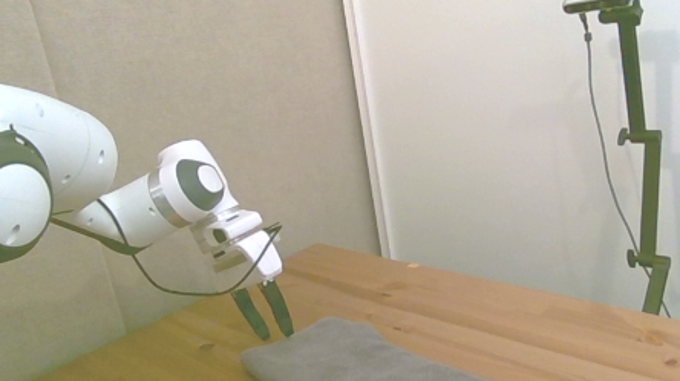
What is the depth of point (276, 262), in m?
0.928
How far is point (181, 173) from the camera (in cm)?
86.1
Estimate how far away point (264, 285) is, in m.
0.945
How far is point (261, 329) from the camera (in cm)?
103.1
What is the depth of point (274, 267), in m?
0.924
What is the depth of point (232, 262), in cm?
98.1
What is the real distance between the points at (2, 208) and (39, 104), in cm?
16.2
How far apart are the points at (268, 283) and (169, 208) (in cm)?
19.3
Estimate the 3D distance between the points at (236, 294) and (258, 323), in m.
0.061
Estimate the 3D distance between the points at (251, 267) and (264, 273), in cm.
3.0
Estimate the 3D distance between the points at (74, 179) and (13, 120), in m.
0.094
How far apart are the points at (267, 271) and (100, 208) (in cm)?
24.6
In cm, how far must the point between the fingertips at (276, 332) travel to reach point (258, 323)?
4.6
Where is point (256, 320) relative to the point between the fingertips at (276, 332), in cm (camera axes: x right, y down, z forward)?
-3.9, -1.4, 2.6
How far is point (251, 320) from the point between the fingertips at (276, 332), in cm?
5.3
